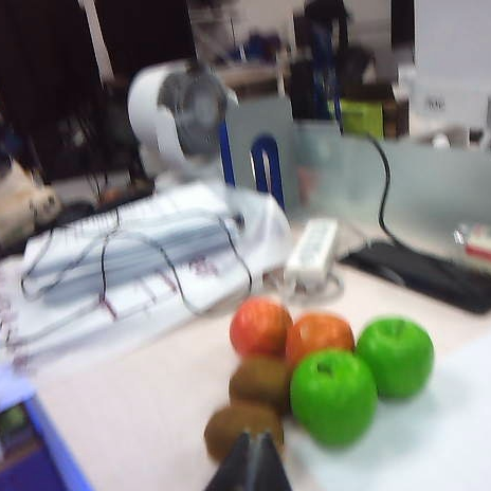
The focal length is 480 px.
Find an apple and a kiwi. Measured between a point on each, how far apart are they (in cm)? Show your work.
Apple: pixel (333, 394), depth ≈ 41.8 cm
Kiwi: pixel (242, 417), depth ≈ 41.9 cm
Gap in the image plane ≈ 8.1 cm
Depth gap = 41.9 − 41.8 = 0.1 cm
Total distance = √(gap in the image plane² + depth gap²) = √(8.1² + 0.1²) = 8.1 cm
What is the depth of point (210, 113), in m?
1.08
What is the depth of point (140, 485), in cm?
43.2
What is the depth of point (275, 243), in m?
0.76
